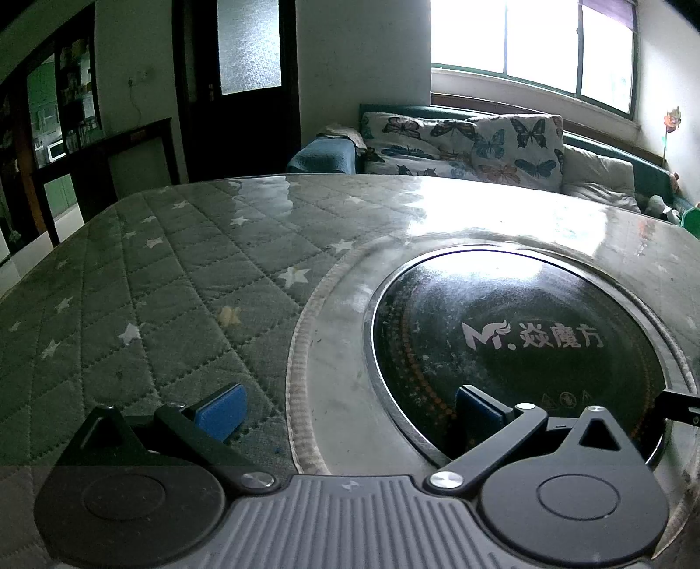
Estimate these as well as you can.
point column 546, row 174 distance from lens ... 142.0 cm
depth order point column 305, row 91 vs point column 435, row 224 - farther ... point column 305, row 91
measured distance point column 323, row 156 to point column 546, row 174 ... 120.2 cm
